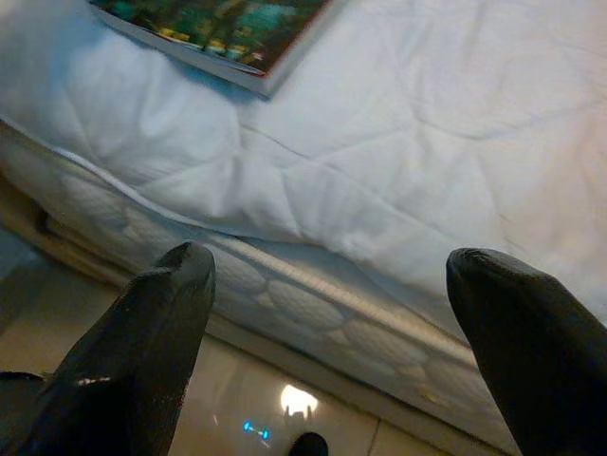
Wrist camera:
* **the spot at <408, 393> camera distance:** 37.2 centimetres
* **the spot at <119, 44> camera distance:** 25.8 centimetres
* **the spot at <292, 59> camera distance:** 23.8 centimetres
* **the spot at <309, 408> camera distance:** 70.4 centimetres
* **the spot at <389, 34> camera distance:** 25.3 centimetres
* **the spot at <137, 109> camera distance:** 25.4 centimetres
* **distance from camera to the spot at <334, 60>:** 24.4 centimetres
